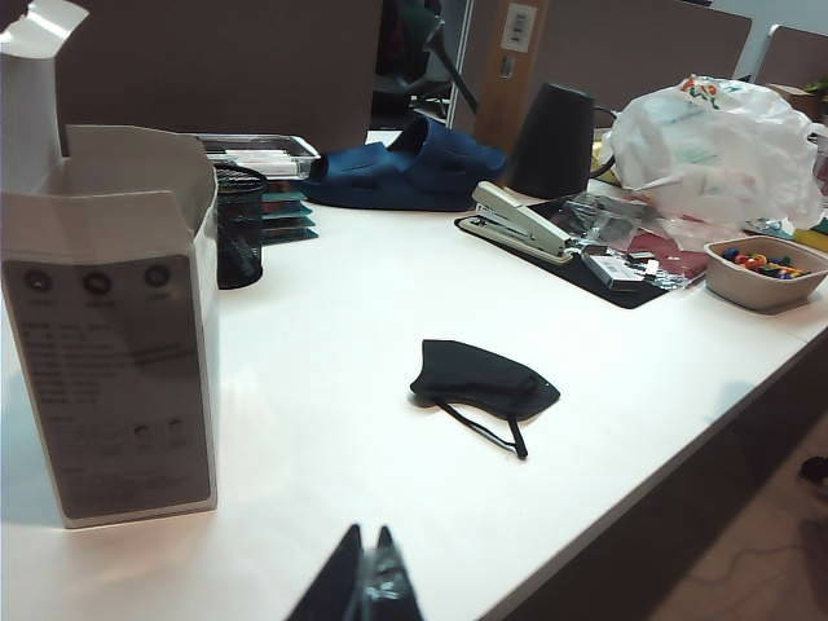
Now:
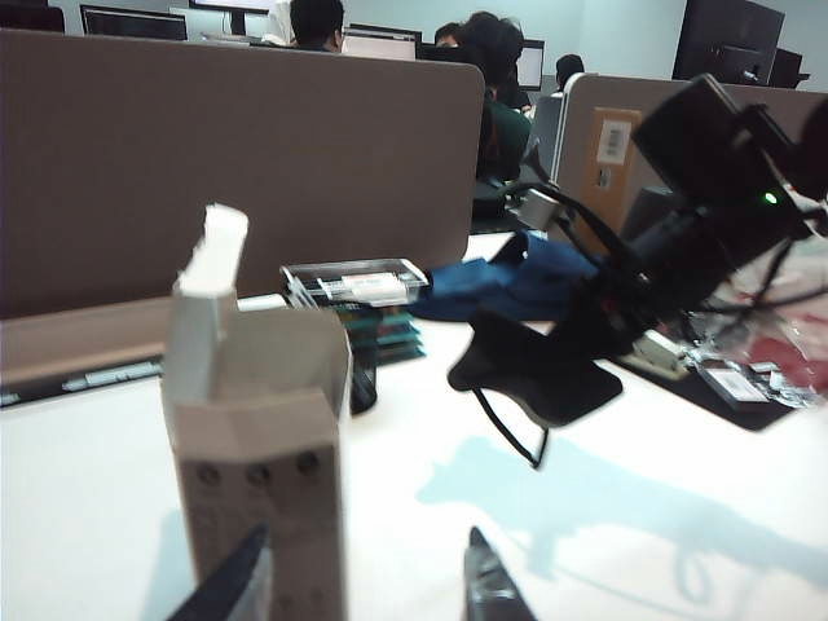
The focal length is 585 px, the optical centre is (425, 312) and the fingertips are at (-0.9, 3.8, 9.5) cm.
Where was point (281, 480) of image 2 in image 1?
[124, 289]
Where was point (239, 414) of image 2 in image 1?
[68, 205]
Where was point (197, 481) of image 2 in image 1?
[24, 287]
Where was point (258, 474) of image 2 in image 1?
[96, 280]
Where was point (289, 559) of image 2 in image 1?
[139, 379]
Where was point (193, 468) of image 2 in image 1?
[18, 270]
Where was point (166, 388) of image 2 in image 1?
out of view
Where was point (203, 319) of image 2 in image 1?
[35, 91]
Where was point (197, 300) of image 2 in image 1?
[25, 61]
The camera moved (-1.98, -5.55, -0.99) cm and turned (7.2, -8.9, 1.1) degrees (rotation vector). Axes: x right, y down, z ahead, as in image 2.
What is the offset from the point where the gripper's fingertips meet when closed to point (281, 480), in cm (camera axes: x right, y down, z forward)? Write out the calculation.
In image 1: (124, 289)
Lens distortion: small
Without the rotation = (124, 289) rotated by (-7.2, 8.9, -1.1) degrees = (231, 367)
Parallax in y = 367 - 480 = -113 px
Pixels from centre = 367 - 312 = 55 px
Depth = (focal length × move down - pixels from centre × move ahead) / parallax = (585 × (-5.55) - 55 × (-0.99)) / (-113) = (-3246.75 - (-54.45)) / (-113) = -3192.3 / (-113) = 28.3 cm
Right of the camera = (x - centre x) × depth / focal length = (281 - 425) × 28.3 / 585 = -7.0 cm
Down from the camera = (y - centre y) × depth / focal length = (480 - 312) × 28.3 / 585 = 8.1 cm
Offset = (right, down, depth) - fingertips = (-7.0, 8.1, 28.3) - (-0.9, 3.8, 9.5) = (-6.1, 4.3, 18.8) cm
Between the fingers? no
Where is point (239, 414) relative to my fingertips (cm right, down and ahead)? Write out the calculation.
In image 1: (68, 205)
Lens distortion: small
Without the rotation = (68, 205) rotated by (-7.2, 8.9, -1.1) degrees = (185, 290)
Parallax in y = 290 - 414 = -124 px
Pixels from centre = 290 - 312 = -22 px
Depth = (focal length × move down - pixels from centre × move ahead) / parallax = (585 × (-5.55) - (-22) × (-0.99)) / (-124) = (-3246.75 - 21.78) / (-124) = -3268.53 / (-124) = 26.4 cm
Right of the camera = (x - centre x) × depth / focal length = (239 - 425) × 26.4 / 585 = -8.4 cm
Down from the camera = (y - centre y) × depth / focal length = (414 - 312) × 26.4 / 585 = 4.6 cm
Offset = (right, down, depth) - fingertips = (-8.4, 4.6, 26.4) - (-0.9, 3.8, 9.5) = (-7.5, 0.8, 16.9) cm
Between the fingers? no
